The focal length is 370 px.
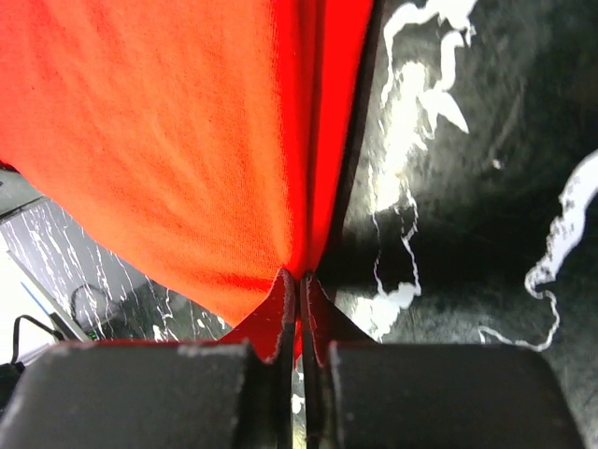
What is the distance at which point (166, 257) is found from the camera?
190 mm

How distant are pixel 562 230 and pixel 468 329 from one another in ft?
0.141

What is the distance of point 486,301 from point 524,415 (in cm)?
8.4

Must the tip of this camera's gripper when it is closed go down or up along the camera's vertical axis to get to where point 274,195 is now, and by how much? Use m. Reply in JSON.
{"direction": "up", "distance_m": 0.031}

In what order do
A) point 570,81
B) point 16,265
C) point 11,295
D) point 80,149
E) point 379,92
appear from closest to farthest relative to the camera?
1. point 570,81
2. point 379,92
3. point 80,149
4. point 16,265
5. point 11,295

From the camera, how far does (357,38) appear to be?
96mm

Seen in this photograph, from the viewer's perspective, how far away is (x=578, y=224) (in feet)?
0.273

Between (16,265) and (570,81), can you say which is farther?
(16,265)

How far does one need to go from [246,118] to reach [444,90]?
63 mm

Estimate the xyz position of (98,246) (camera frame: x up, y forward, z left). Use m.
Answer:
(-0.016, 0.320, 0.180)

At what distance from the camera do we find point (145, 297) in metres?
0.295

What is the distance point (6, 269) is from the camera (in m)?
0.752

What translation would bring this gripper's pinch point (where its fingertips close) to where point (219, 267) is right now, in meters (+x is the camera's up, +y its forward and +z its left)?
(0.002, 0.017, 0.036)

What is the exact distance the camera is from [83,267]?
385 mm

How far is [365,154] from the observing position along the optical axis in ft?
0.367

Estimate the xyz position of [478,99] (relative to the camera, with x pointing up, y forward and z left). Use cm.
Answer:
(3.1, 8.6, -4.2)

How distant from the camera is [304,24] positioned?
0.321 feet

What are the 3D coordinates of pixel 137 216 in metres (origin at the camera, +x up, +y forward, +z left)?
(0.006, 0.191, 0.086)

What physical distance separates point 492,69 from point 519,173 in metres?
0.025

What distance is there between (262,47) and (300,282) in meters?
0.077

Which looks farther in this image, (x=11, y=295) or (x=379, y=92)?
(x=11, y=295)

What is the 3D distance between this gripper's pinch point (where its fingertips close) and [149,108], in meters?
0.095

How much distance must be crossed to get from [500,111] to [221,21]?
85 millimetres

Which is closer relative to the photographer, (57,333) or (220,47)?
(220,47)

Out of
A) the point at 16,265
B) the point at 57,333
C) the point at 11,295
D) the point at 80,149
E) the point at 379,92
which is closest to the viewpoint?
the point at 379,92

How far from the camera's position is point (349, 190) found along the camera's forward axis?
0.398ft

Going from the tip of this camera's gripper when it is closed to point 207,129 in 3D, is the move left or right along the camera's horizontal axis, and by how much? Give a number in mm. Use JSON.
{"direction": "left", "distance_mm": 34}
